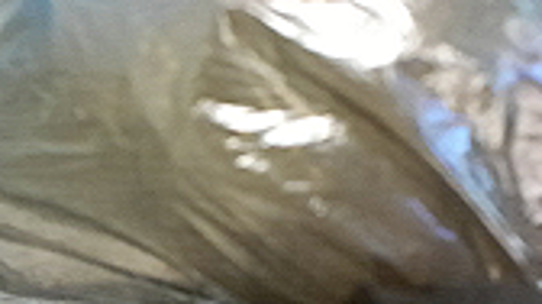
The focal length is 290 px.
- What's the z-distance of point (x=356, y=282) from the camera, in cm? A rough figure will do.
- 22 centimeters
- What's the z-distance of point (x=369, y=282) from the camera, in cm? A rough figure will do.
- 22 centimeters
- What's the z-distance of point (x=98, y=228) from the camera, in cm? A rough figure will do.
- 22 centimeters
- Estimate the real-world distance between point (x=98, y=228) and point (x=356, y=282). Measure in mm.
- 200 millimeters
